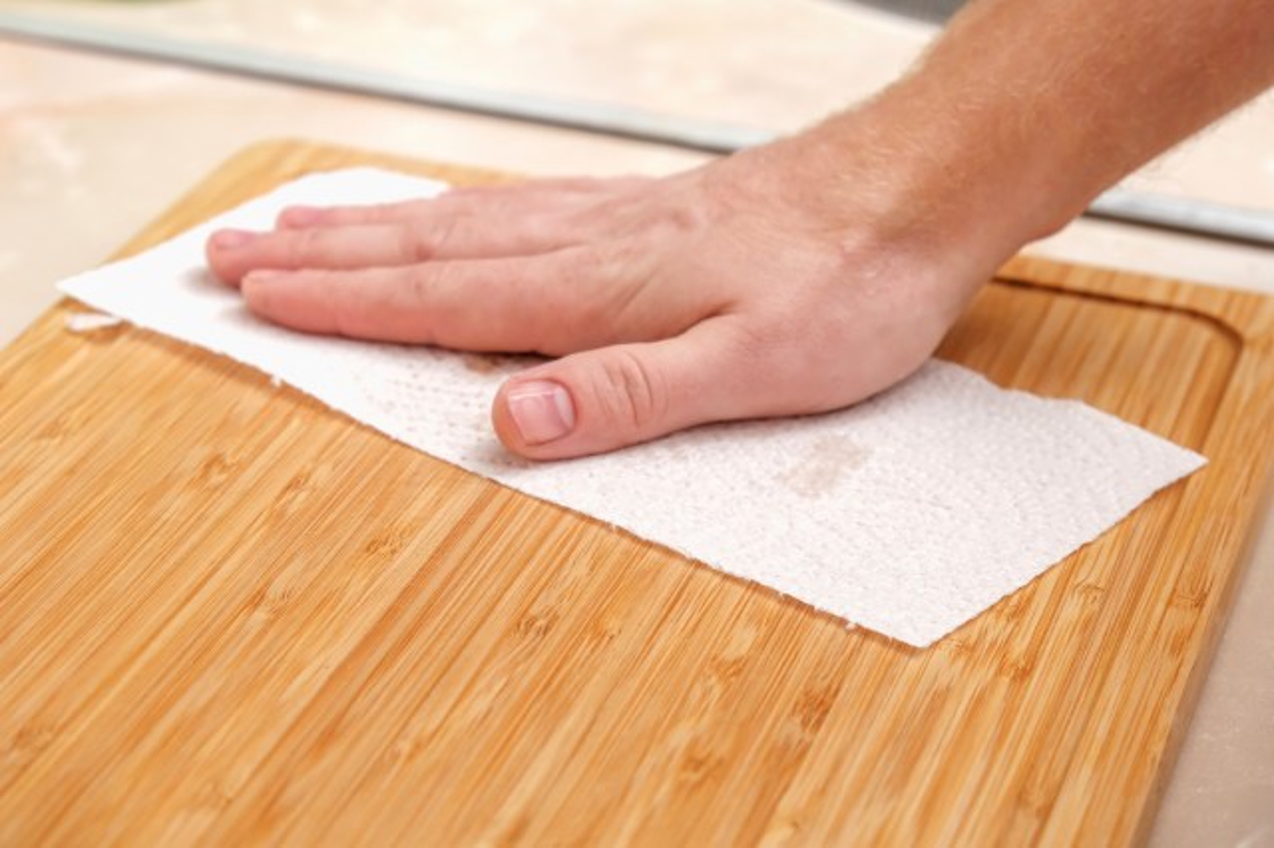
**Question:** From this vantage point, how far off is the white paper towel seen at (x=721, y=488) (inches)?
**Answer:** Roughly 23.6 inches.

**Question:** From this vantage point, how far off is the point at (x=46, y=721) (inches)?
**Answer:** Roughly 21.3 inches.

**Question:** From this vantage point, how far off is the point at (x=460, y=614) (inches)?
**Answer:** Roughly 22.3 inches.

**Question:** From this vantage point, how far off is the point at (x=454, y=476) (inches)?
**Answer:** Roughly 23.8 inches.

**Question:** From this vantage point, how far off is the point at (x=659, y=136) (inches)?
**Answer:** Roughly 31.0 inches.

